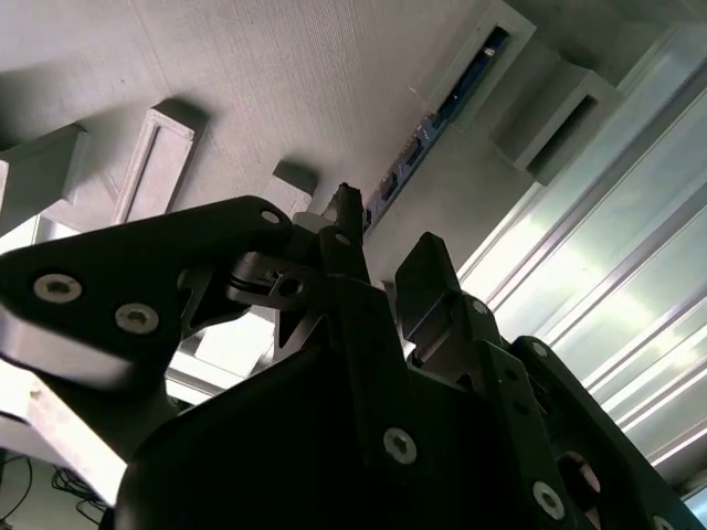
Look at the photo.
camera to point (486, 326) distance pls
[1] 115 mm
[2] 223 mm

1

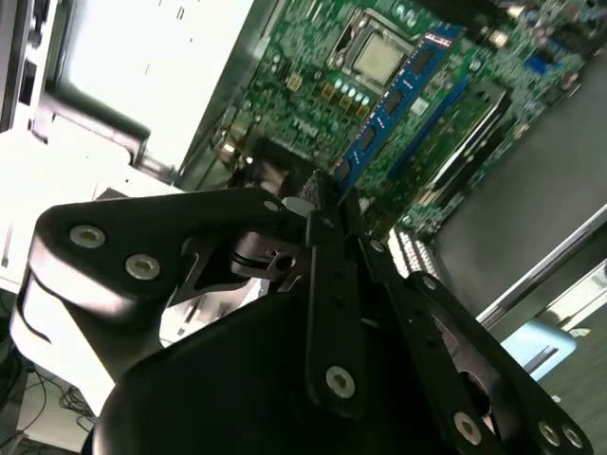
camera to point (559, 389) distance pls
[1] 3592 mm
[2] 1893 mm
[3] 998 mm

2

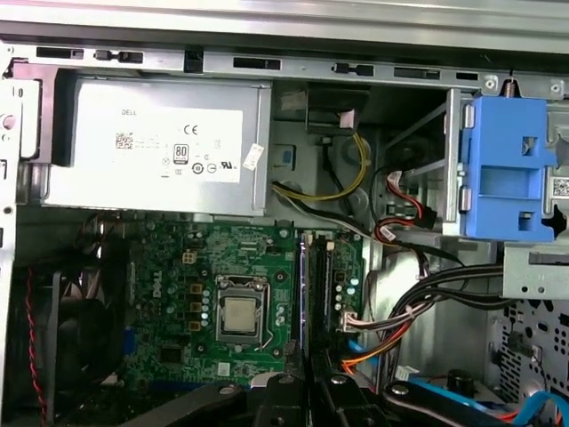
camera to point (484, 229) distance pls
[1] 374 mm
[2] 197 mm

2

